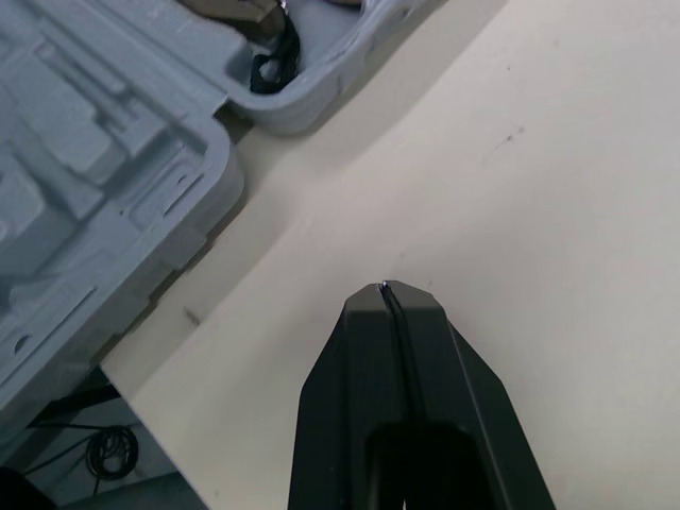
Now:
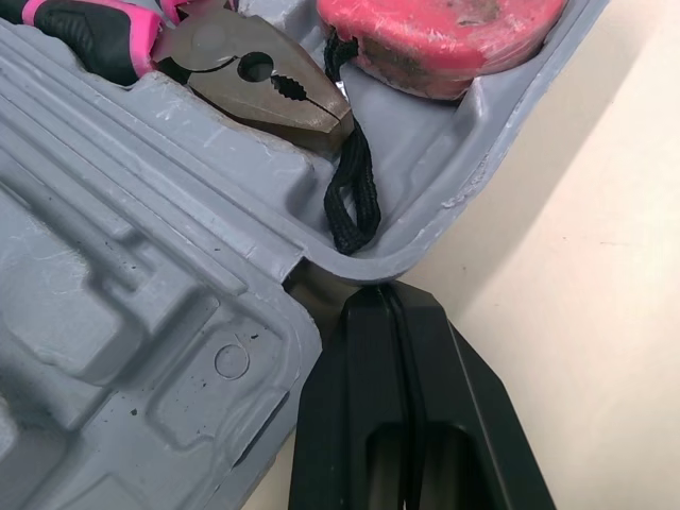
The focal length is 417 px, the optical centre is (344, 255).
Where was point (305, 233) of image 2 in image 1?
[232, 83]
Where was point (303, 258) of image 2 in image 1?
[227, 99]
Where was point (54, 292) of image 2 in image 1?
[72, 125]
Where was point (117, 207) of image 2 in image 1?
[115, 72]
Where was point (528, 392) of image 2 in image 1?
[387, 205]
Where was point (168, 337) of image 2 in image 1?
[144, 160]
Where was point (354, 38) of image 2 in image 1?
out of view
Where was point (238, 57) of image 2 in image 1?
out of view
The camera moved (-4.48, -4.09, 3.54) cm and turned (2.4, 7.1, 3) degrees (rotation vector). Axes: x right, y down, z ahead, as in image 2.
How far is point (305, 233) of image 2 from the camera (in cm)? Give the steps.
Same point in image 1: (232, 83)
Lens distortion: small
Corrected for the turn = (232, 83) rotated by (-2.4, -7.1, -3) degrees = (168, 104)
Disparity in x = 168 − 305 = -137 px
Pixels from centre = 168 − 344 = -176 px
Depth = (focal length × move right − pixels from centre × move ahead) / disparity = (417 × (-4.48) − (-176) × 3.54) / (-137) = (-1868.16 − (-623.04)) / (-137) = -1245.12 / (-137) = 9.1 cm
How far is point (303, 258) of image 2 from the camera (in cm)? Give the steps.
Same point in image 1: (227, 99)
Lens distortion: small
Corrected for the turn = (227, 99) rotated by (-2.4, -7.1, -3) degrees = (163, 120)
Disparity in x = 163 − 303 = -140 px
Pixels from centre = 163 − 344 = -181 px
Depth = (focal length × move right − pixels from centre × move ahead) / disparity = (417 × (-4.48) − (-181) × 3.54) / (-140) = (-1868.16 − (-640.74)) / (-140) = -1227.42 / (-140) = 8.8 cm
